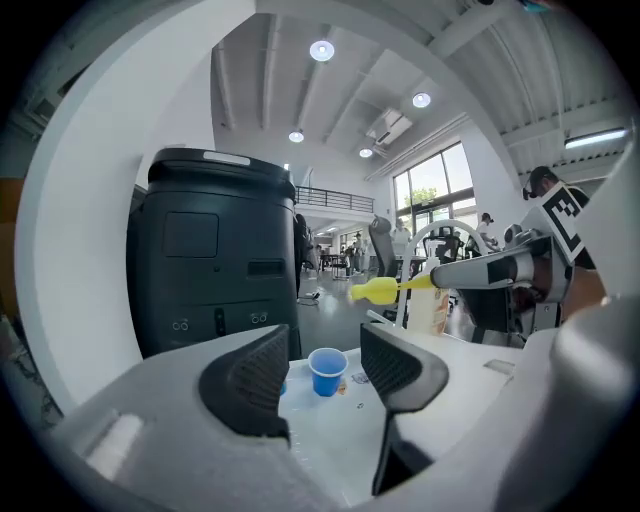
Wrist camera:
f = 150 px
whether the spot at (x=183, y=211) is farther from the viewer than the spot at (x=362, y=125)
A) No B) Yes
A)
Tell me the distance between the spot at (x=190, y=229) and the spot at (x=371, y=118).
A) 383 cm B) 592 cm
B)
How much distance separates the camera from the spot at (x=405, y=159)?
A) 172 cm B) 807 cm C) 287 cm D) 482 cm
D)
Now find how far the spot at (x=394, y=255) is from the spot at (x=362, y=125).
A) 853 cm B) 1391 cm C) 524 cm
C)
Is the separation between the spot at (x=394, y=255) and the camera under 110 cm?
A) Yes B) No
B)
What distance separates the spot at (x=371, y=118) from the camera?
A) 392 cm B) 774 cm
A)
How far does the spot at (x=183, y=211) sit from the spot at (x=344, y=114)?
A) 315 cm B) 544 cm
B)
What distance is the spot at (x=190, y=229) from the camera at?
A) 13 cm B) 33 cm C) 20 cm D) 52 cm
B)
